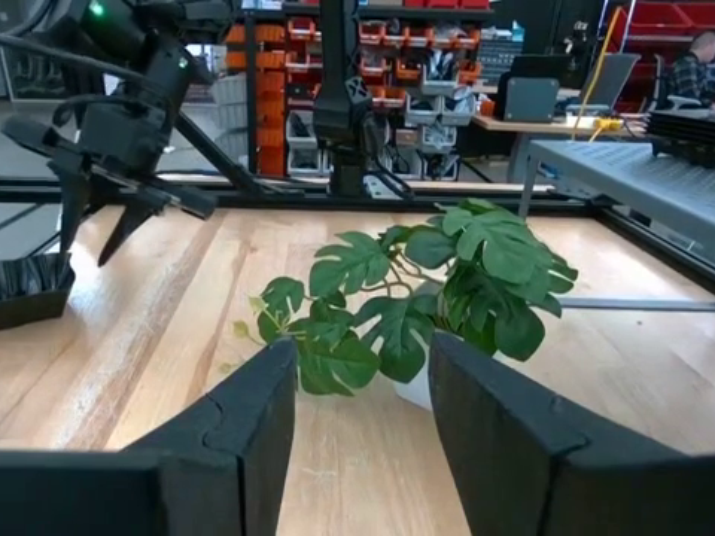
pixel (383, 186) depth (from camera): 75.4 cm.
pixel (408, 210) range from camera: 71.4 cm.
camera proximity pixel (137, 69) vs pixel (228, 101): Pixel (137, 69).
pixel (2, 301) depth estimate: 35.5 cm.
pixel (535, 85) z distance from camera: 217.5 cm.
pixel (371, 151) range from camera: 68.7 cm.
